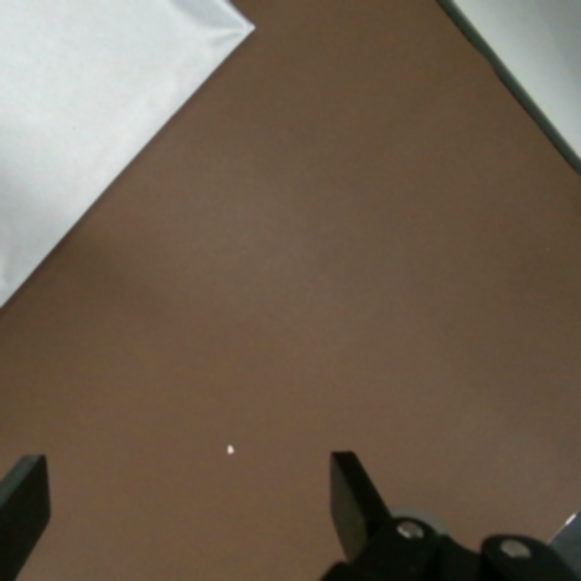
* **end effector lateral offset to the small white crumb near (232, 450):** right by 0.026 m
